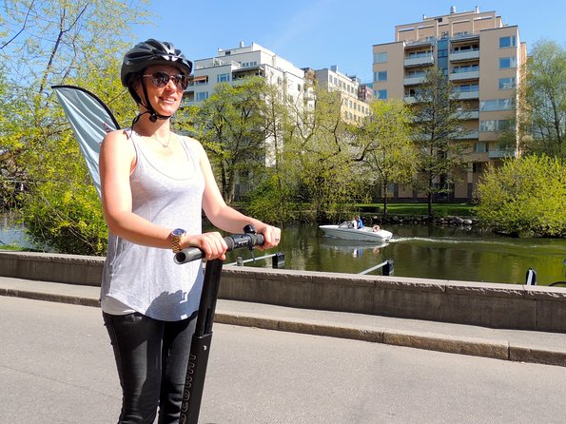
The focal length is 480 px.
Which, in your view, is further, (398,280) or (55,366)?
(398,280)

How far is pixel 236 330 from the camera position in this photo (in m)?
6.40

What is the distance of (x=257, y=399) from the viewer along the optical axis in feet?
13.3

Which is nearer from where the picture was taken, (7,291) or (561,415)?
(561,415)

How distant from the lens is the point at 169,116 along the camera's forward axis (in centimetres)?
216

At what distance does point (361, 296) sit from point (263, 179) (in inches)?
1422

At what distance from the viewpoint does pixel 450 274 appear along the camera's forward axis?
1881 centimetres

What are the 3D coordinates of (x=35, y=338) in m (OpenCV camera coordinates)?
(-2.94, 1.51, 5.85)

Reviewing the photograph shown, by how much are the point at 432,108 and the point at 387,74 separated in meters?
22.0

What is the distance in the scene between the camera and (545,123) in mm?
46205

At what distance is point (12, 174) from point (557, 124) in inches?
1860

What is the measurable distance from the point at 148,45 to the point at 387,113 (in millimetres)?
40640

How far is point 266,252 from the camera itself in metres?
23.4

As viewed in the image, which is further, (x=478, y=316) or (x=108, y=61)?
(x=108, y=61)

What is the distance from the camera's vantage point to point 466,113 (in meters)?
61.1

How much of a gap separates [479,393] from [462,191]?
6452cm

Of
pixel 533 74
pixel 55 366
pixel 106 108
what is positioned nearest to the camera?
pixel 55 366

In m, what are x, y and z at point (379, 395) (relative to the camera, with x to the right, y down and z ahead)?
(0.83, 1.58, 4.15)

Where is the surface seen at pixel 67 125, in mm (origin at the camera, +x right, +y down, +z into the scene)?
(-4894, -1974, 11122)

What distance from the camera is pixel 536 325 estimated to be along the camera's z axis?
590 cm

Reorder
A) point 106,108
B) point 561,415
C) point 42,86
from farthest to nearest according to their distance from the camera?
point 42,86 > point 106,108 > point 561,415

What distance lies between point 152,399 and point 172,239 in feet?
2.56

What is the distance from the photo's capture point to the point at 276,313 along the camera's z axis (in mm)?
6876
